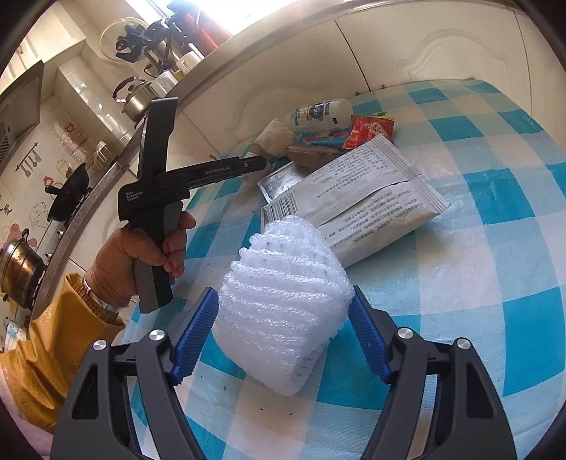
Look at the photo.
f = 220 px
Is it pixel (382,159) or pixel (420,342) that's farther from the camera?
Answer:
Checking pixel (382,159) against pixel (420,342), the farther from the camera turns out to be pixel (382,159).
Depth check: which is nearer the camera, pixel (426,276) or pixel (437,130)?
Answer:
From the camera's viewpoint, the closer of pixel (426,276) and pixel (437,130) is pixel (426,276).
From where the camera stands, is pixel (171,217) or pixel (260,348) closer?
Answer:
Between pixel (171,217) and pixel (260,348), the lens is nearest to pixel (260,348).
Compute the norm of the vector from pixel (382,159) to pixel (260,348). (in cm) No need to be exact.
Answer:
The actual distance between pixel (382,159) and pixel (260,348) is close to 16 centimetres.
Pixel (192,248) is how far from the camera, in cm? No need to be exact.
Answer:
The camera's distance to pixel (192,248) comes out to 28 centimetres.
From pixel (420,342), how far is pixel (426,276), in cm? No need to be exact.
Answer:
Straight-line distance, pixel (420,342) to pixel (426,276): 7 centimetres.
